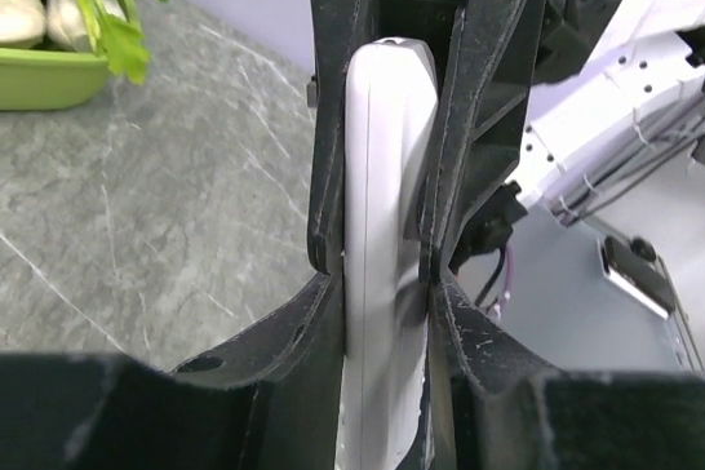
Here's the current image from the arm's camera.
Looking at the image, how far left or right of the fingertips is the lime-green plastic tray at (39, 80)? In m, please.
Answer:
Left by 0.284 m
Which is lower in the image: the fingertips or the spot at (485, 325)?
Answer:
The spot at (485, 325)
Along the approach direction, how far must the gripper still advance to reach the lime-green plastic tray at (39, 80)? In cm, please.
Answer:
~23.9 cm
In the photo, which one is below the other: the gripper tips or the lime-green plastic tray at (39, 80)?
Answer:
The gripper tips
